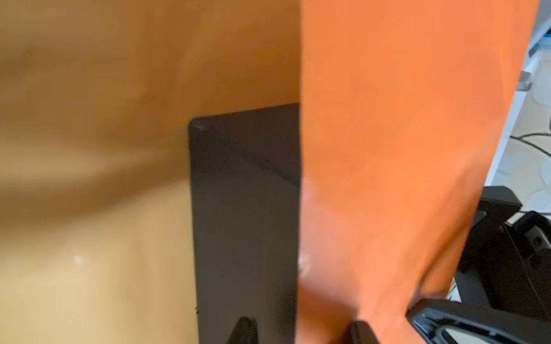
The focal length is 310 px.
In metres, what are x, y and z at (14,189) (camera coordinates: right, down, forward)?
(-0.071, 0.004, 0.093)

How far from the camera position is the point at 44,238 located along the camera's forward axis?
10.3cm

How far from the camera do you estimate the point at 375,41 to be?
58mm

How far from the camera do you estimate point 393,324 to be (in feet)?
0.422

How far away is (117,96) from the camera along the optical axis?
101mm

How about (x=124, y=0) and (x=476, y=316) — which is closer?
(x=124, y=0)

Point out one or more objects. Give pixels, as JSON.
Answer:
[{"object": "covered gift box", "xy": [240, 221]}]

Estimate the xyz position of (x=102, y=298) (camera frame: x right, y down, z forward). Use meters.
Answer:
(-0.063, 0.043, 0.122)

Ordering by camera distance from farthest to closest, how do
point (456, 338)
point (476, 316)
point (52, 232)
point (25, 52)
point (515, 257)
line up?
point (515, 257), point (456, 338), point (476, 316), point (52, 232), point (25, 52)

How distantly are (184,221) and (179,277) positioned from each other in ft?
0.084

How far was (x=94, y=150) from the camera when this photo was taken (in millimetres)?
102

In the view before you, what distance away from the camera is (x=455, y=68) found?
3.07 inches

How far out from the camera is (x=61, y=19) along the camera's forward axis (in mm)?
85

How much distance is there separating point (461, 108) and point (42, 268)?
137 mm

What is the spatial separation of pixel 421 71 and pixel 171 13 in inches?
3.09

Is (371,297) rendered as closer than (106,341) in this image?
Yes

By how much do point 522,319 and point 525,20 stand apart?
115 mm

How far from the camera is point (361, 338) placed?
82 millimetres
